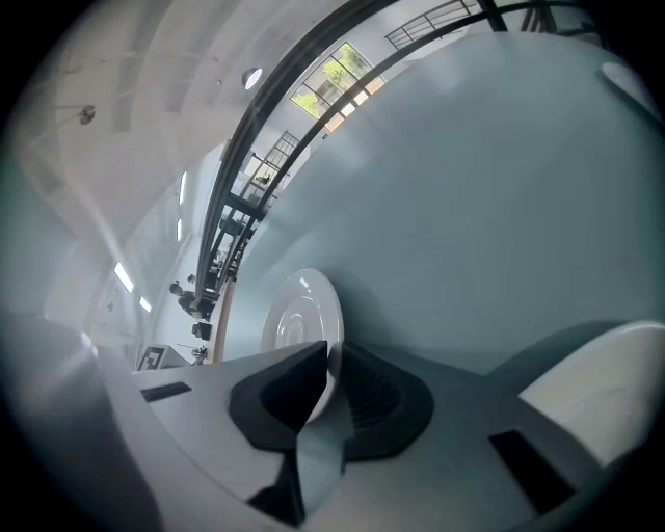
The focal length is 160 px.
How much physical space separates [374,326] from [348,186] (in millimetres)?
182

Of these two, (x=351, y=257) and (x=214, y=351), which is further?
(x=214, y=351)

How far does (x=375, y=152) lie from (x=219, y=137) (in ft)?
17.166

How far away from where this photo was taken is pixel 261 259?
41.1 cm

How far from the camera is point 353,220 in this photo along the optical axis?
17.1 centimetres

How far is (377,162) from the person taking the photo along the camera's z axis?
0.575 feet

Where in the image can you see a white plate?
(602, 380)

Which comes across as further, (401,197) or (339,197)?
(339,197)

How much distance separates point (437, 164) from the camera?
0.362 ft

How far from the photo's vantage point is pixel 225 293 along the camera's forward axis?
987 millimetres

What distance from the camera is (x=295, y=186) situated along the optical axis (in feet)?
1.376

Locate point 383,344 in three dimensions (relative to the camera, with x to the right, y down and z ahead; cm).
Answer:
(3.5, 5.6, 10.0)

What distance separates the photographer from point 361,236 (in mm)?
154

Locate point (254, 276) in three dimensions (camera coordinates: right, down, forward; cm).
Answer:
(-22.7, 3.5, 41.7)

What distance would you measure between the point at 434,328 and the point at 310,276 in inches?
4.60

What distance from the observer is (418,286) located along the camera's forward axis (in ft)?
0.318

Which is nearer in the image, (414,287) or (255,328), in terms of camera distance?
(414,287)

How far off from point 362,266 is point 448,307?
7.8 centimetres
